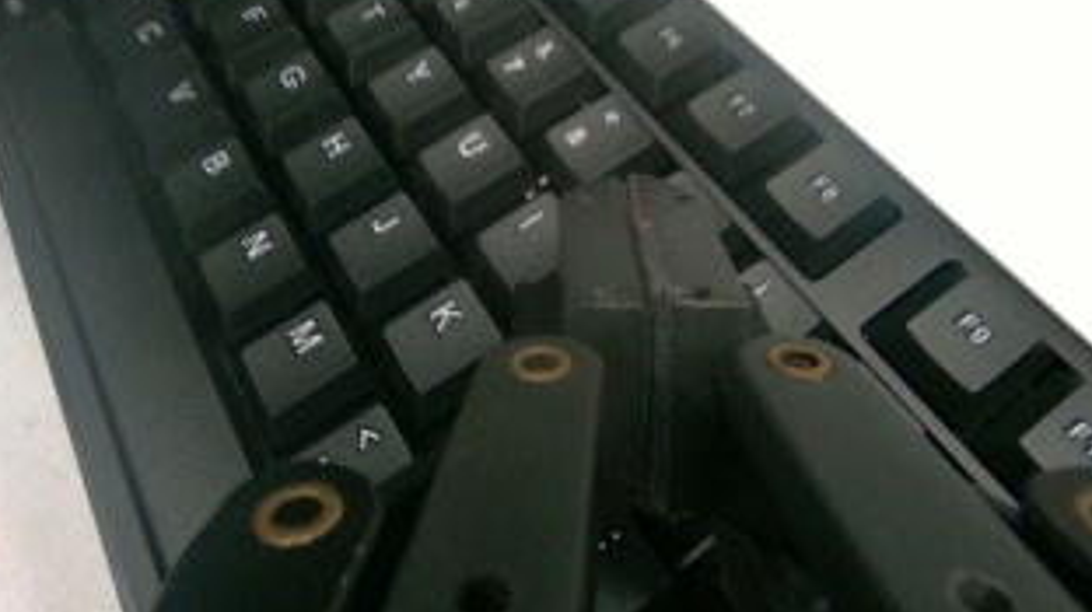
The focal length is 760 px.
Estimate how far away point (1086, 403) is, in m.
0.097
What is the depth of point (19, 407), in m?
0.130
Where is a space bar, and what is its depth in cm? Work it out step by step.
Pixel: (162, 403)
Edges: (70, 309), (166, 277)
Apparent size = sqrt((166 - 70)**2 + (309 - 277)**2) = 101 px
Real size ~ 1.6 cm
Distance = focal length * real size / apparent size = 760 * 1.6 / 101 = 12.0 cm
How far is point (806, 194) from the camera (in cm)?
11.6
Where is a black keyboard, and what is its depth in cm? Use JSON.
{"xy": [327, 36], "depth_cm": 14.4}
